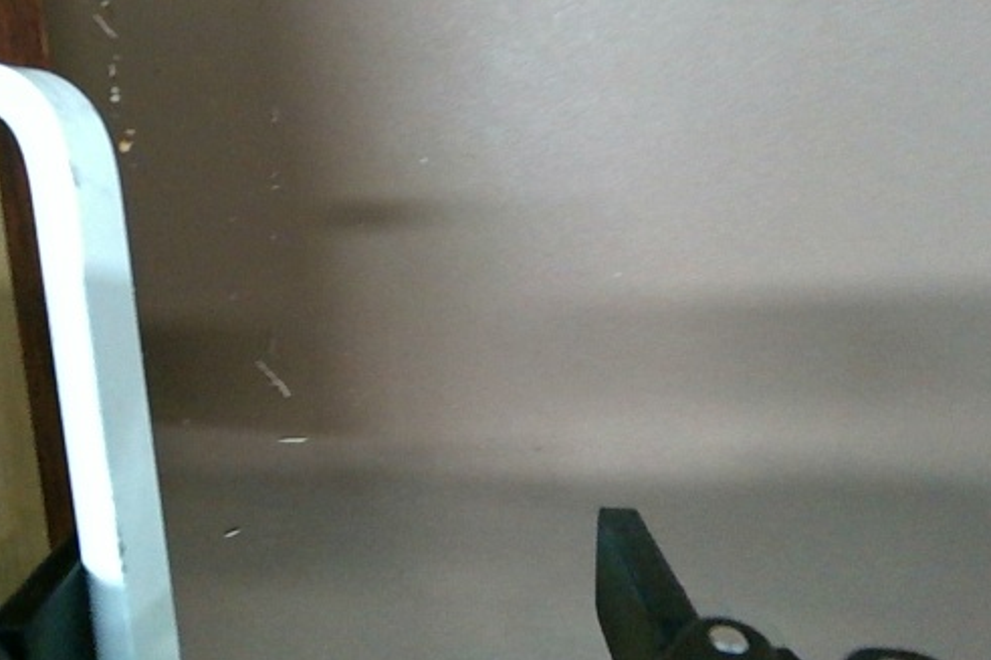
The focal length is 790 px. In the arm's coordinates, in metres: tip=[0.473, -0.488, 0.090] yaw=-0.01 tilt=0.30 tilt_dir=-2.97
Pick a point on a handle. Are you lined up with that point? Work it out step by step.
Handle: at (91, 346)
Where the gripper would land: (475, 379)
Gap right in the image ≈ -0.026 m
Gap up in the image ≈ 0.052 m
Image right, in the arm's axes = (cos(yaw), sin(yaw)) = (cos(-0.01), sin(-0.01)) = (1.000, -0.010)
Image up, in the arm's axes = (-sin(yaw), cos(yaw)) = (0.010, 1.000)
Move = gap right × image right + gap up × image up = -0.026 × (1.000, -0.010) + 0.052 × (0.010, 1.000) = (-0.025, 0.052) m
Target = tip + move = (0.473, -0.488) + (-0.025, 0.052) = (0.448, -0.436) m
Length of the move = √((-0.025)² + 0.052²) = 0.058 m
Lined up (within 0.02 m)? 0.058 ≥ 0.02, so no
